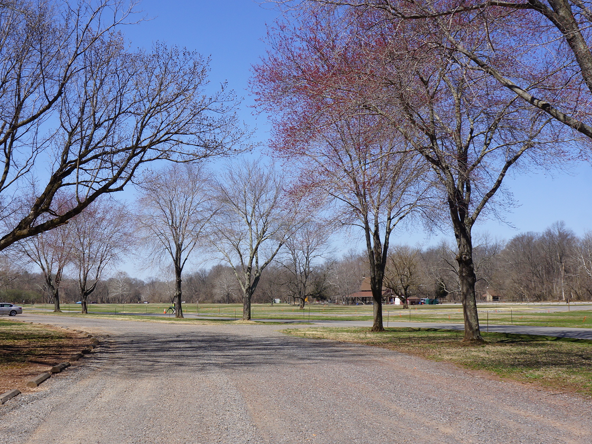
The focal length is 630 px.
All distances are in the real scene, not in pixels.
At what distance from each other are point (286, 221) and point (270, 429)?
102 feet

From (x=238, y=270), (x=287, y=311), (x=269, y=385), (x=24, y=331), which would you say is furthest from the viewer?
(x=287, y=311)

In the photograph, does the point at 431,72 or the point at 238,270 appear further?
the point at 238,270

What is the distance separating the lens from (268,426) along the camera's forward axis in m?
7.35

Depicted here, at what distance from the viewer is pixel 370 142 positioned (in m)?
15.6

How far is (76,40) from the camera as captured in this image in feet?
55.3

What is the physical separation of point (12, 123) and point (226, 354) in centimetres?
859

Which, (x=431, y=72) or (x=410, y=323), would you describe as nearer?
(x=431, y=72)

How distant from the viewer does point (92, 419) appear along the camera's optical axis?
7618 millimetres

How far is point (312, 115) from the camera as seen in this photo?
14411mm

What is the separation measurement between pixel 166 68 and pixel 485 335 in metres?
14.8

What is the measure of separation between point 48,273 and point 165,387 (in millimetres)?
45032

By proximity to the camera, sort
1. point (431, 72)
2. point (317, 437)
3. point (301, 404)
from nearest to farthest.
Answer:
point (317, 437), point (301, 404), point (431, 72)

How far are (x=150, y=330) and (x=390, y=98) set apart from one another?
19340 mm

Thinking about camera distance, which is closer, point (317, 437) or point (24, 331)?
point (317, 437)

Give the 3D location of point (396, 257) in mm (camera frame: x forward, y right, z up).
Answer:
(76338, 11745, -4193)

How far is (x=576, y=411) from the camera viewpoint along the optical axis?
8.64 m

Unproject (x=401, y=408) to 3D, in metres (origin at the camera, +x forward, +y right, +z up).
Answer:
(8.72, 1.40, -2.51)

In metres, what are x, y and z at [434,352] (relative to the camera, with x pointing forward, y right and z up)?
(17.37, 3.68, -3.50)

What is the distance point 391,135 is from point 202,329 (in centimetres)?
1786

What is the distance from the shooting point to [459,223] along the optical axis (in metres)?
19.8

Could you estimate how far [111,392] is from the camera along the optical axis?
32.4ft

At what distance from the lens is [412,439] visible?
6.75 m
